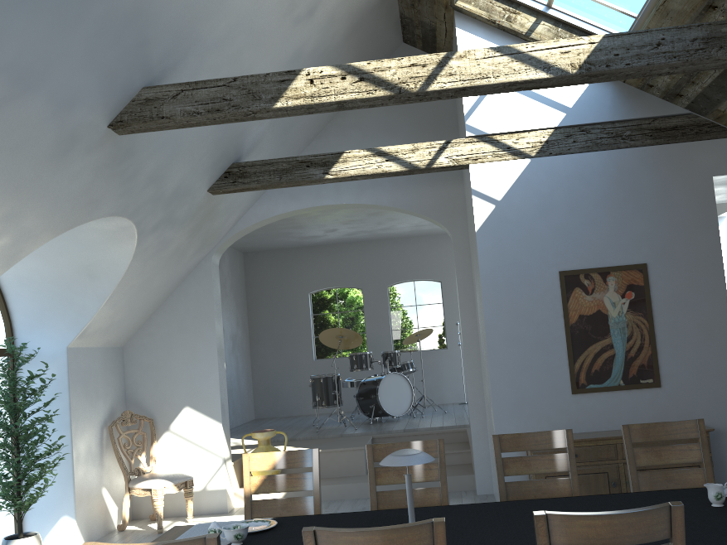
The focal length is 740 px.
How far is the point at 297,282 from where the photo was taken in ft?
42.7

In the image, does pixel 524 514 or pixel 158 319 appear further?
pixel 158 319

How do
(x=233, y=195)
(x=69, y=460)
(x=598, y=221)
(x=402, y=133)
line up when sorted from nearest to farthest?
(x=598, y=221) < (x=69, y=460) < (x=233, y=195) < (x=402, y=133)

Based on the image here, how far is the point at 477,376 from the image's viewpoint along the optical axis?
7477 millimetres

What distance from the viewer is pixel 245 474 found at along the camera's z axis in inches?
172

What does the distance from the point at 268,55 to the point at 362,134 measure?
2.27 m

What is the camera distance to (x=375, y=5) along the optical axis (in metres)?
6.62

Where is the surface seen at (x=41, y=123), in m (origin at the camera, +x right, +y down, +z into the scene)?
(-1.80, -0.83, 4.18)

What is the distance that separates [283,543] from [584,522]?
58.8 inches

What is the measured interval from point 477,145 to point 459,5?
123cm

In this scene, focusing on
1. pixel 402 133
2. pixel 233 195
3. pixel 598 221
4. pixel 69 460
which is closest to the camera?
pixel 598 221

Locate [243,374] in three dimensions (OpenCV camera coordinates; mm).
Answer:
(-2024, 1726, 12421)

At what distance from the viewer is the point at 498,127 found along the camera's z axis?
641 cm

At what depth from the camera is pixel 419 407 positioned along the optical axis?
1220 cm

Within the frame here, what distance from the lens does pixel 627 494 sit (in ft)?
11.8

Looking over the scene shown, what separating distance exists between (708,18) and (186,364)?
576cm

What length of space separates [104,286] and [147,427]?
1.92 meters

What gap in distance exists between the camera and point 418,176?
7.74 m

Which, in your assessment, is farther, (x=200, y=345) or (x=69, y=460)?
(x=200, y=345)

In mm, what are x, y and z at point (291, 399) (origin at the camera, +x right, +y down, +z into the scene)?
(-1258, 2223, 12842)

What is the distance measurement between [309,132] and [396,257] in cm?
548

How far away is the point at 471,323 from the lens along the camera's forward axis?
24.7 ft

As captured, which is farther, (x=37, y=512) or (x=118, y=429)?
(x=118, y=429)
